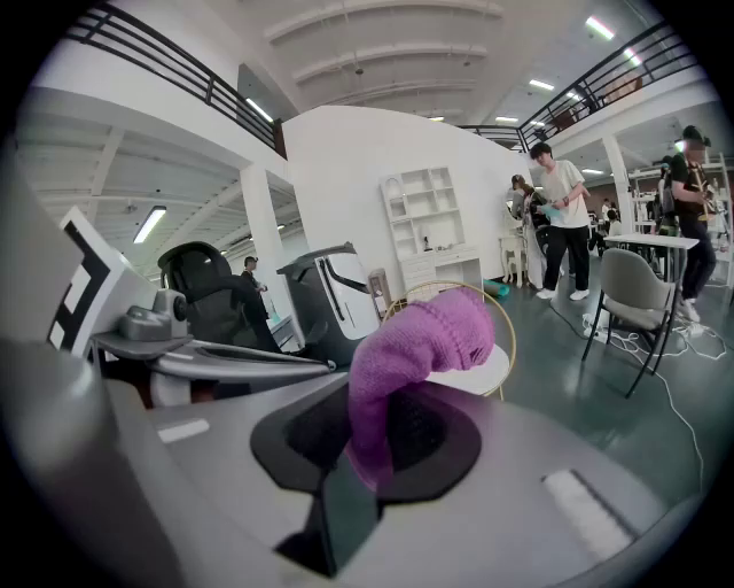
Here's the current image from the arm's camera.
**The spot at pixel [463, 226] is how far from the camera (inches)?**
Maybe 85.4 in.

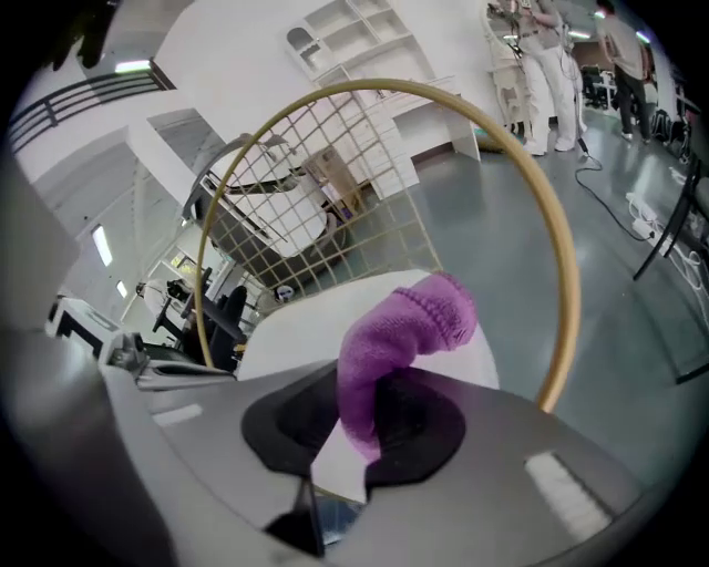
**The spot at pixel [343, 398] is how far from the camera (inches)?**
Maybe 3.4 in.

